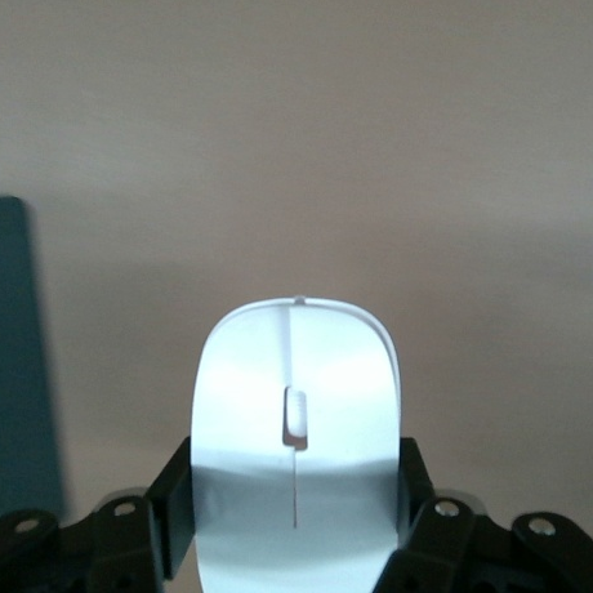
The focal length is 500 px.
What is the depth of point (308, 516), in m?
0.14
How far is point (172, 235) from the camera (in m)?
0.29
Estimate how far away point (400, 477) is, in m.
0.14
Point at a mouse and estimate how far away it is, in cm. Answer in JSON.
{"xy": [295, 405], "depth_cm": 13.5}
